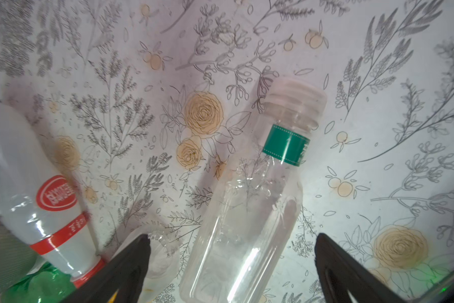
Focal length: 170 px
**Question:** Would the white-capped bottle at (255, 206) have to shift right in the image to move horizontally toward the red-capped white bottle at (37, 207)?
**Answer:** no

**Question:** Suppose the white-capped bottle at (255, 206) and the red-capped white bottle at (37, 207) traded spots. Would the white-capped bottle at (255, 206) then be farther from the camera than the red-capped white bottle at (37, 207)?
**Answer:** yes

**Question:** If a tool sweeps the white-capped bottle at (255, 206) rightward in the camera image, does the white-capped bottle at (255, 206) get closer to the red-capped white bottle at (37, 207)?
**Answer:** no

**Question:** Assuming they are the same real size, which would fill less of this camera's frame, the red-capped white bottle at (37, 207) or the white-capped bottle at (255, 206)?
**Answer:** the red-capped white bottle

